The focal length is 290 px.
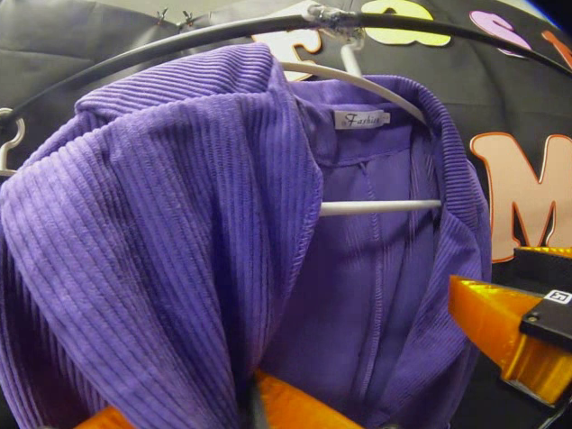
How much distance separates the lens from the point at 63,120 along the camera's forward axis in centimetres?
44.4

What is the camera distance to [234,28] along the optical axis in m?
0.169

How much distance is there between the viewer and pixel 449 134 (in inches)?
7.05

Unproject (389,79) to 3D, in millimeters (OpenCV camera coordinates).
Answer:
(81, -110, 180)

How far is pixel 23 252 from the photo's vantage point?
4.9 centimetres

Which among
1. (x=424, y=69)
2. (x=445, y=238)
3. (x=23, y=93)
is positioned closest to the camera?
(x=445, y=238)

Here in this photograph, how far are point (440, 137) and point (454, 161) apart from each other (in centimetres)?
2.3

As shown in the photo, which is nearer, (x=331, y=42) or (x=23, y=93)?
(x=23, y=93)

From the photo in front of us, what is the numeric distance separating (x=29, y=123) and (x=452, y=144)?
657 mm

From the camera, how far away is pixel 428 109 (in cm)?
18.4

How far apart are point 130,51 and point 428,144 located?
24.4 cm

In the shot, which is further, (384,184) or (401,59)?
(401,59)

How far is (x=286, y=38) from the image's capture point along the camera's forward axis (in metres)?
0.641

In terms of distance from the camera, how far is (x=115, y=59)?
17.5 centimetres

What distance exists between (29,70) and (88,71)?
46.9 centimetres

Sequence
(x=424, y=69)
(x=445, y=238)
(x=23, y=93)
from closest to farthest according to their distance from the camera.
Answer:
(x=445, y=238)
(x=23, y=93)
(x=424, y=69)

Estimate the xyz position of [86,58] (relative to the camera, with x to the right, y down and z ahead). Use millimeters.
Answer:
(-460, -478, 500)

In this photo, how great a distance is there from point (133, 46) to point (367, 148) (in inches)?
33.24

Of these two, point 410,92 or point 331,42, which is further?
point 331,42

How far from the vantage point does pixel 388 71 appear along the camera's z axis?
0.536m

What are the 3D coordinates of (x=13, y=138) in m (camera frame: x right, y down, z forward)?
(-0.301, -0.115, 0.209)

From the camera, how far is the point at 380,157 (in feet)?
0.644

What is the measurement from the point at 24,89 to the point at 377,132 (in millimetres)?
649
